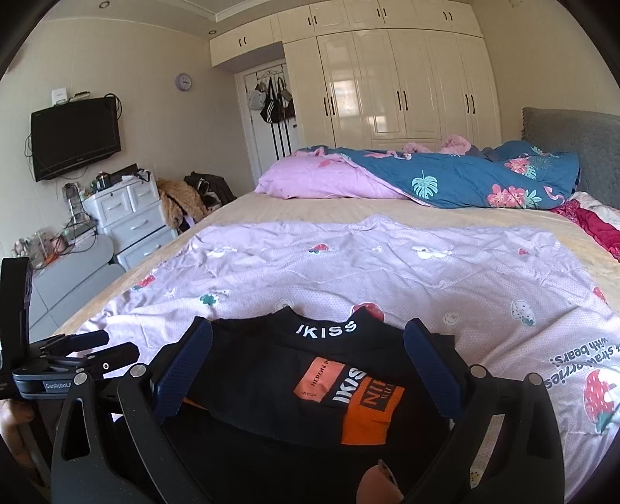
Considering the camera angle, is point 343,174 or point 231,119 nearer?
point 343,174

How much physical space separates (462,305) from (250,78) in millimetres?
3772

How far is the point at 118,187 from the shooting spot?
3.794 ft

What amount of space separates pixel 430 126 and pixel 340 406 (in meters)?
2.730

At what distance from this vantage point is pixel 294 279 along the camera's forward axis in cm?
50.4

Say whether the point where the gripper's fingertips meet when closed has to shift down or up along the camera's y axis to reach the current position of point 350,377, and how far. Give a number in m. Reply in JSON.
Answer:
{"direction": "down", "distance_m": 0.114}

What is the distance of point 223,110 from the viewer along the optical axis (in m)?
2.627

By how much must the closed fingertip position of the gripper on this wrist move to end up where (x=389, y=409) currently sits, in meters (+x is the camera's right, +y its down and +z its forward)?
(0.087, 0.132, 0.078)

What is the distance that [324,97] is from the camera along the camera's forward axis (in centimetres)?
220.3

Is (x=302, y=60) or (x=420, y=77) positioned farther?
(x=302, y=60)

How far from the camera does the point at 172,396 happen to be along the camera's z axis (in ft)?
0.211

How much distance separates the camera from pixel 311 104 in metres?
2.277

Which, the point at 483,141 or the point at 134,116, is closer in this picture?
the point at 134,116

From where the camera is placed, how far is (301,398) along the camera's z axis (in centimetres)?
24.6

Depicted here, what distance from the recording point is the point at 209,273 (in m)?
0.572

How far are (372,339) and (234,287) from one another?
1.043 feet

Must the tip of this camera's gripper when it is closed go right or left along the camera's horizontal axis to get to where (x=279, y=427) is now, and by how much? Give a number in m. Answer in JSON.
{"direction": "left", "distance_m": 0.033}

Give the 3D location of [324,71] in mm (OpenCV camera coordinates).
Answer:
(176, -2007, 2045)

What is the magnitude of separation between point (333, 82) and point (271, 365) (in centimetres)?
272.4

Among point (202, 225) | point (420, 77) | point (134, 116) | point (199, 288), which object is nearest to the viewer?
point (199, 288)

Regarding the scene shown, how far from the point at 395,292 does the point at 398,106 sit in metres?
2.458

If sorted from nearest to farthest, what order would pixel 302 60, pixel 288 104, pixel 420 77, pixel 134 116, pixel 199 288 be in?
1. pixel 199 288
2. pixel 134 116
3. pixel 420 77
4. pixel 302 60
5. pixel 288 104

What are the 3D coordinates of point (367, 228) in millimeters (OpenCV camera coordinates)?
(174, -78, 680)

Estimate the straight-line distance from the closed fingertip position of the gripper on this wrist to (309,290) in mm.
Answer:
322

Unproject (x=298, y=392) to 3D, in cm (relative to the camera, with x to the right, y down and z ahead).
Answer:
(-1.2, 16.8, 25.4)

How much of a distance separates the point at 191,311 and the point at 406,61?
2.853 metres

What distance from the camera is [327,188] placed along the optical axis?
1133mm
